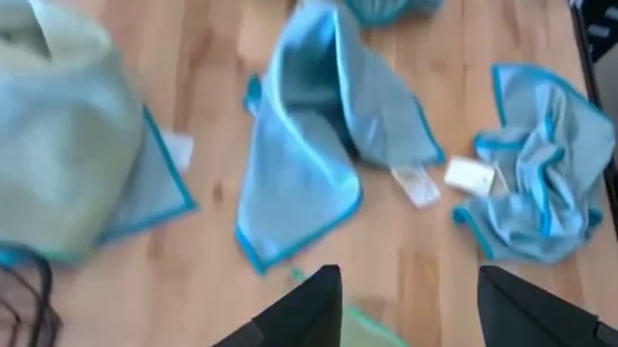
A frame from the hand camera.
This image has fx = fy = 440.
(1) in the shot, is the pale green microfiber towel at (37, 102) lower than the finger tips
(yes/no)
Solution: No
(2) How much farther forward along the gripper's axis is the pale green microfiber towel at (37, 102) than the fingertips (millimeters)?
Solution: Around 214 millimeters
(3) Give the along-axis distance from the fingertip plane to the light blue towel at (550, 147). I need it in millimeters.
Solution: Around 373 millimeters
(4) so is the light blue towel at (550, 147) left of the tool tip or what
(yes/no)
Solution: No
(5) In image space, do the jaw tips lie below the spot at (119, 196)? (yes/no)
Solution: Yes
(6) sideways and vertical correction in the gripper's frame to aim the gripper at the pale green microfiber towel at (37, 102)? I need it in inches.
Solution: Left by 9.6 inches / up by 0.8 inches
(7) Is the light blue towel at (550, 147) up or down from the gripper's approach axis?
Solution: Down
